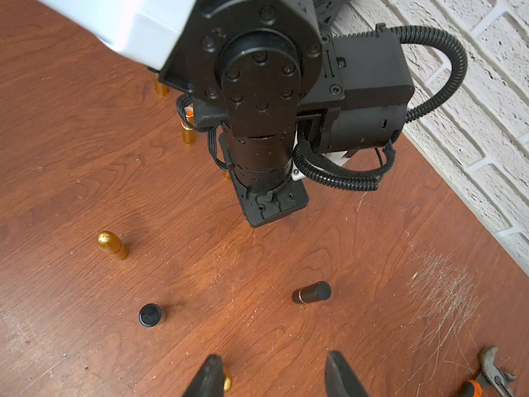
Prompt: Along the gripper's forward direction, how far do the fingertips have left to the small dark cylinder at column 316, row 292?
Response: 175mm

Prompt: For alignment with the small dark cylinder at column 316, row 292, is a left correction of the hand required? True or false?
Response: False

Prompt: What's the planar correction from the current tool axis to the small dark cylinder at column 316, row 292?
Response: Right 40mm, down 121mm

